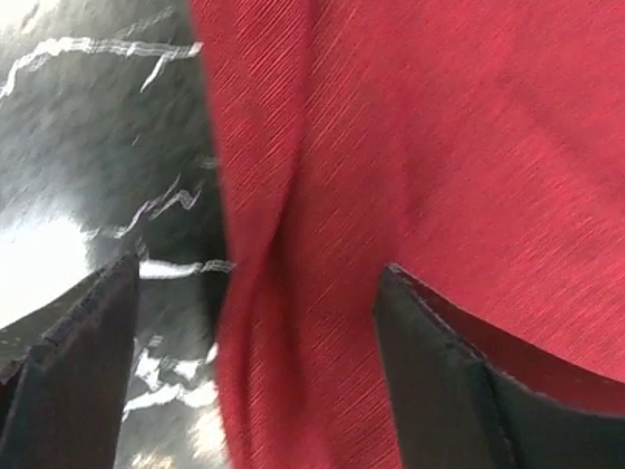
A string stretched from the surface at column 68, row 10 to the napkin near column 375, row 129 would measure 95 millimetres.
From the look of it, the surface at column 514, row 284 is 212 millimetres from the camera.
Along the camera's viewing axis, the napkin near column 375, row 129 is 182 millimetres out.
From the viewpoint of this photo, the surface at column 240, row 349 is 190 millimetres away.
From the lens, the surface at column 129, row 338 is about 141 millimetres away.
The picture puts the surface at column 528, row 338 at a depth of 217 millimetres.
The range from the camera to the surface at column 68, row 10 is 163 millimetres.
